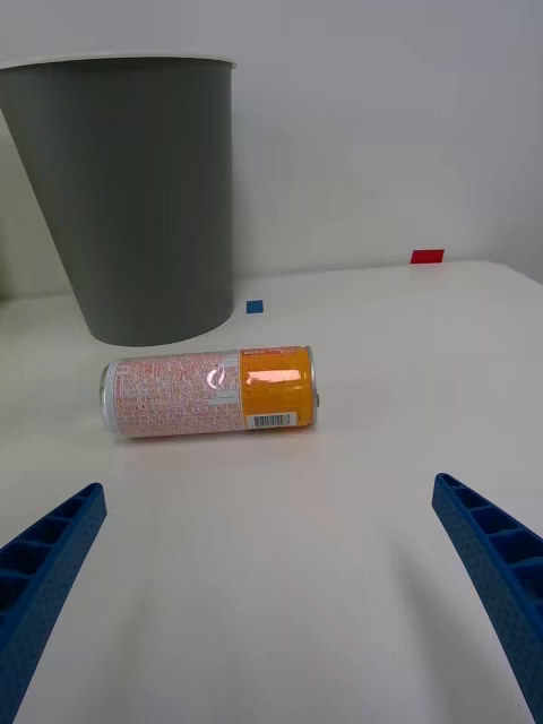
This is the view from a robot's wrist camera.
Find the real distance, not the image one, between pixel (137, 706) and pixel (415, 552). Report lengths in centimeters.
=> That's roughly 13.2 centimeters.
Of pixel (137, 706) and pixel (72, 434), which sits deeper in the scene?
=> Farther: pixel (72, 434)
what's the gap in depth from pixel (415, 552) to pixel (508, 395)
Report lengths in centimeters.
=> About 10.8 centimeters further away.
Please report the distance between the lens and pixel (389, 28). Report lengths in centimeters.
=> 45.7 centimeters or so.
